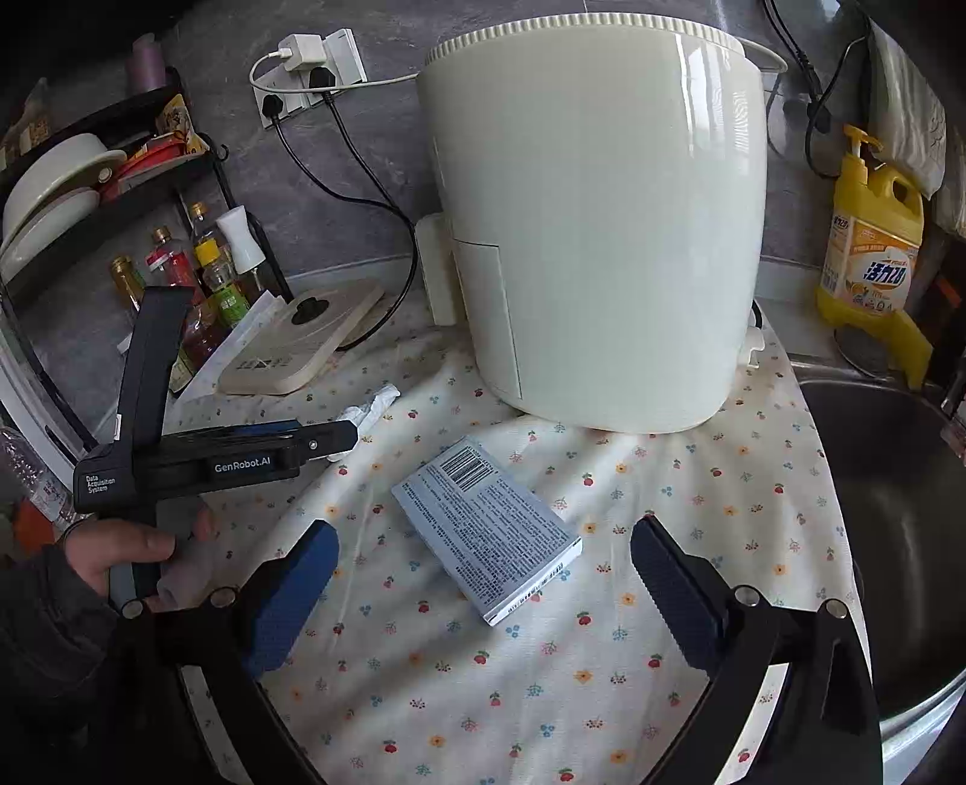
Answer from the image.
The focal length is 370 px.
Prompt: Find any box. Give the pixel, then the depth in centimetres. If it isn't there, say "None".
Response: column 489, row 532, 18.9cm

